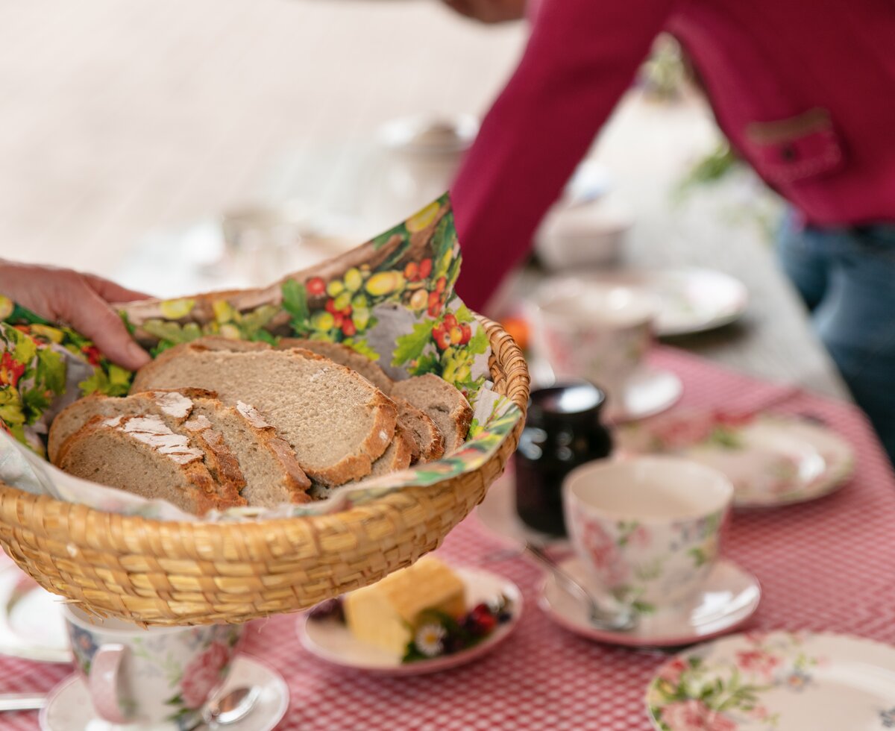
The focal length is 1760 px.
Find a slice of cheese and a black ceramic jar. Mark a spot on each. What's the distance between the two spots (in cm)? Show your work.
Slice of cheese: at (403, 603), depth ≈ 104.2 cm
Black ceramic jar: at (556, 449), depth ≈ 116.5 cm
Offset across the image ≈ 13.0 cm
Depth offset = 116.5 - 104.2 = 12.3 cm
Straight-line distance = √(offset across the image² + depth offset²) = √(13.0² + 12.3²) = 17.9 cm
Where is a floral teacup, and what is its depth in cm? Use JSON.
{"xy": [148, 667], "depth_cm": 95.7}
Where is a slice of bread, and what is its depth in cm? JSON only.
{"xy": [291, 403], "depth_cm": 95.9}
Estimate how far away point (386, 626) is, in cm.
104.0
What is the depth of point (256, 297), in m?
1.03
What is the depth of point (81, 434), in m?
0.93
